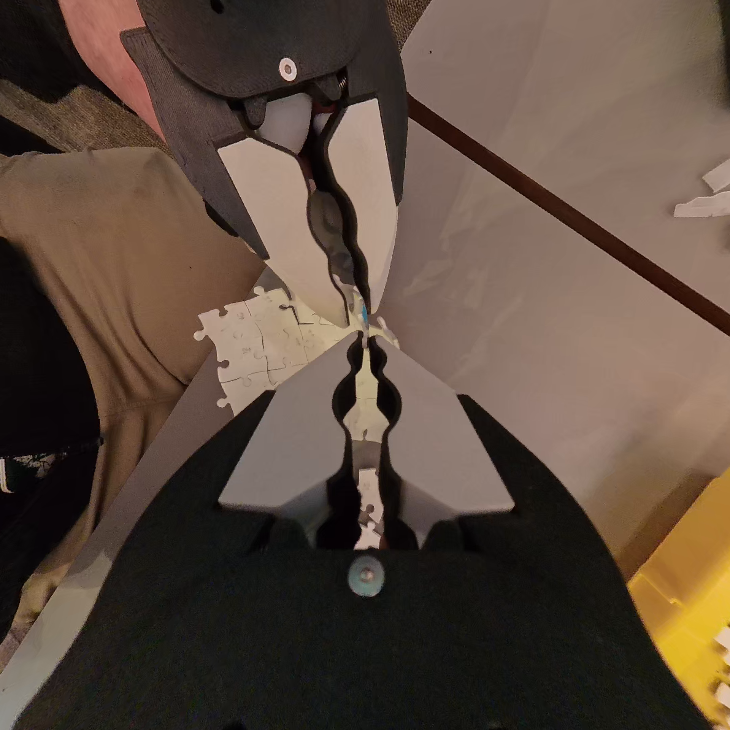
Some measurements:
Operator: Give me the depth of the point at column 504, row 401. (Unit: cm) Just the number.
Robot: 18.8
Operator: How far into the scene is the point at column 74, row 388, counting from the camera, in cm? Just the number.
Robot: 26.9
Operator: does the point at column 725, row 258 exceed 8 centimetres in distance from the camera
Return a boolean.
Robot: true
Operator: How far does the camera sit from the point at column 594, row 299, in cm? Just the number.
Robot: 17.2
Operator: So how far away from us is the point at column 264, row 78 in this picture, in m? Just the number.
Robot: 0.101
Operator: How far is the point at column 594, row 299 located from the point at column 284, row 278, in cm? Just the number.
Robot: 16.9
